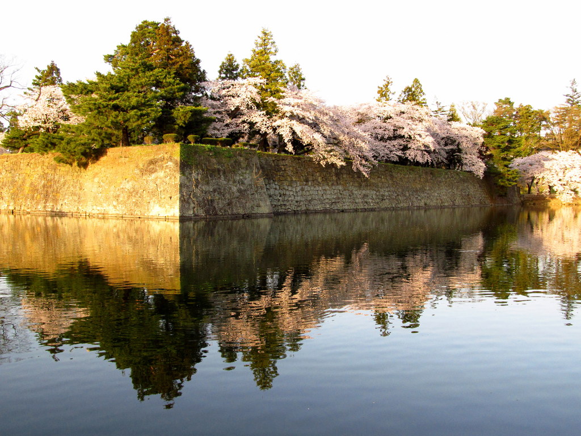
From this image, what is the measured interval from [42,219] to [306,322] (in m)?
19.0

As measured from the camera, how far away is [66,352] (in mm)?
4496

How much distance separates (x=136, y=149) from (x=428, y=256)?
1549 cm

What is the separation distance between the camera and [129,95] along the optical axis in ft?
70.1

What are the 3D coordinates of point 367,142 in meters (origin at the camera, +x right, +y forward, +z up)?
(5.17, 33.44, 5.05)

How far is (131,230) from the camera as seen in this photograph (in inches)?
634

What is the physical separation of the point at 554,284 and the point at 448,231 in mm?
9618

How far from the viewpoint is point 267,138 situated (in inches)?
1192

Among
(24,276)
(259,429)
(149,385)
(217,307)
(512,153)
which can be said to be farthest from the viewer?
(512,153)

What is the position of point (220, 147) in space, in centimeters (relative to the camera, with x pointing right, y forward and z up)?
(-323, 2311, 328)

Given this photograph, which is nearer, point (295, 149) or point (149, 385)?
point (149, 385)

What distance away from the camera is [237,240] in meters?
13.5

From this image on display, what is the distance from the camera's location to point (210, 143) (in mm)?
25453

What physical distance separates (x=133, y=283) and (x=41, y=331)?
2.45 m

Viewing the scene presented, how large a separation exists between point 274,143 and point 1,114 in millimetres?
18627

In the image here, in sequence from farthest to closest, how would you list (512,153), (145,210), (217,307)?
(512,153) > (145,210) > (217,307)

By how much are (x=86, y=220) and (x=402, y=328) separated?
18.5m

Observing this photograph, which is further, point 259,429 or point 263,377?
point 263,377

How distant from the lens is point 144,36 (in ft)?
85.8

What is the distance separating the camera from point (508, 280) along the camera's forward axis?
838 centimetres

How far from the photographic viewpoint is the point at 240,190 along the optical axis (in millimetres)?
23328

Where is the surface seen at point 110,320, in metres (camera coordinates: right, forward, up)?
(-1.98, 5.48, -1.13)

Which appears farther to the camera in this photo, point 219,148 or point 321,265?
point 219,148
